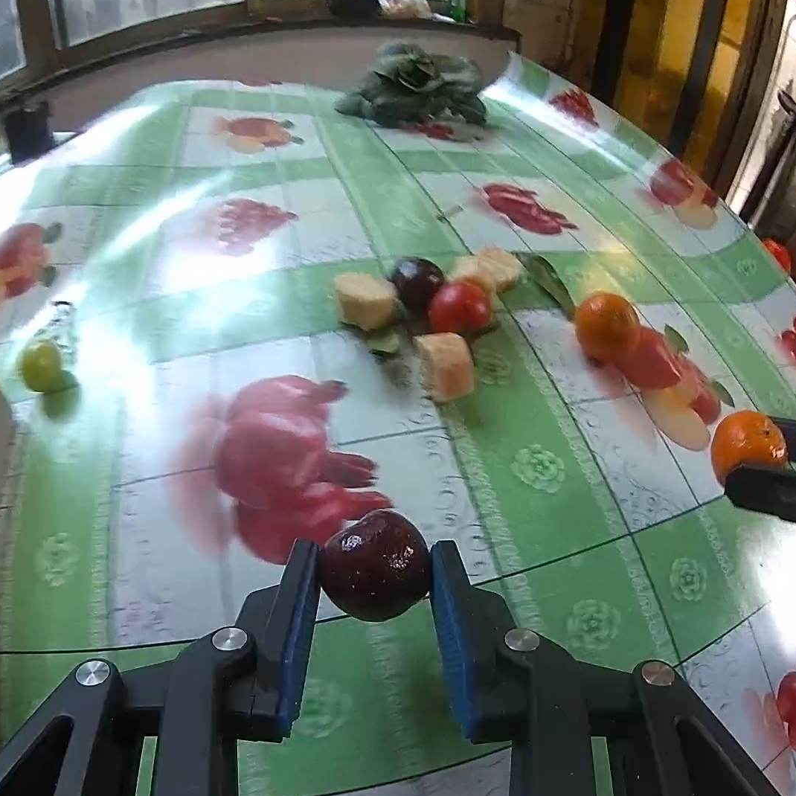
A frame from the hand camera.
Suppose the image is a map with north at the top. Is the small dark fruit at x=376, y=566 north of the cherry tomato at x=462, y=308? no
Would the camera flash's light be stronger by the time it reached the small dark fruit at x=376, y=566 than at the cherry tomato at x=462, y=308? yes
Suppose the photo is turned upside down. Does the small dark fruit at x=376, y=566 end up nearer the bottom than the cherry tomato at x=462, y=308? no
